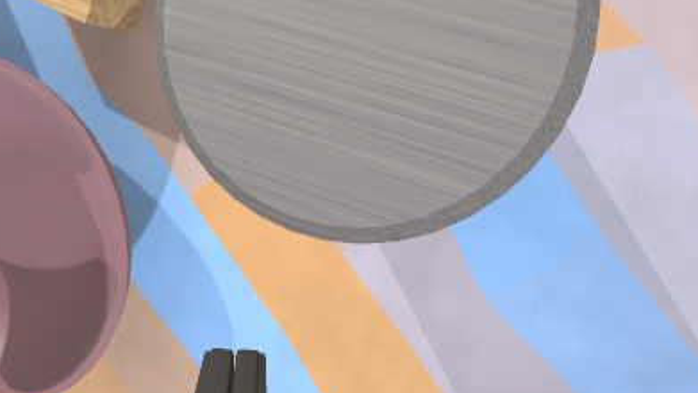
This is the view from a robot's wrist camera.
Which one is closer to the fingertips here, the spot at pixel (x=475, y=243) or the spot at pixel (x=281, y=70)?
The spot at pixel (x=281, y=70)

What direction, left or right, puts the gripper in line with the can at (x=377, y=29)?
Right

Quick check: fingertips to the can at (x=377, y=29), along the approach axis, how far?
About 1 cm

